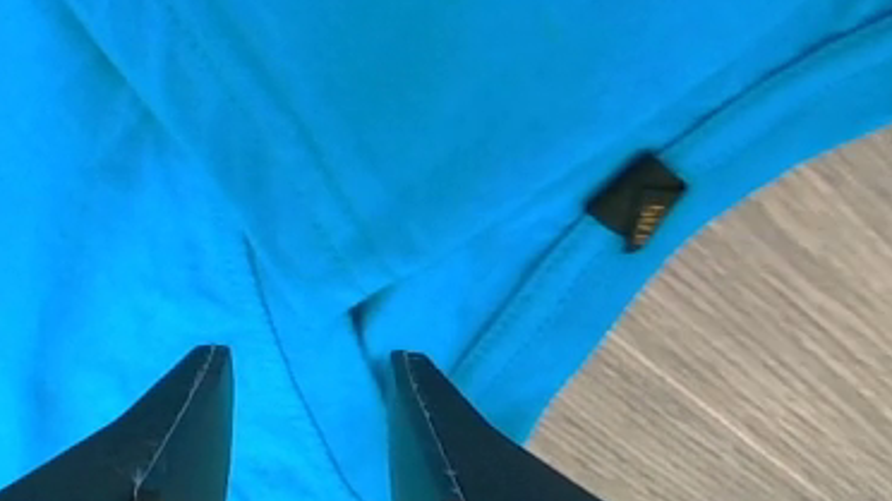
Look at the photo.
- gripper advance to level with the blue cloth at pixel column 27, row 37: 2.1 inches
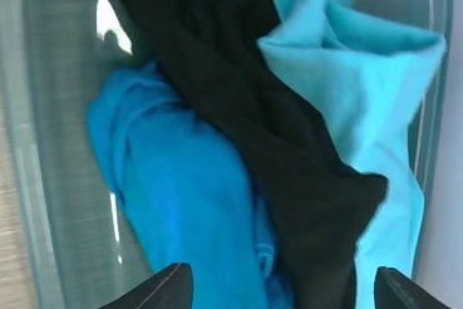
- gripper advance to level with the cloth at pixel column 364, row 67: 4.9 inches
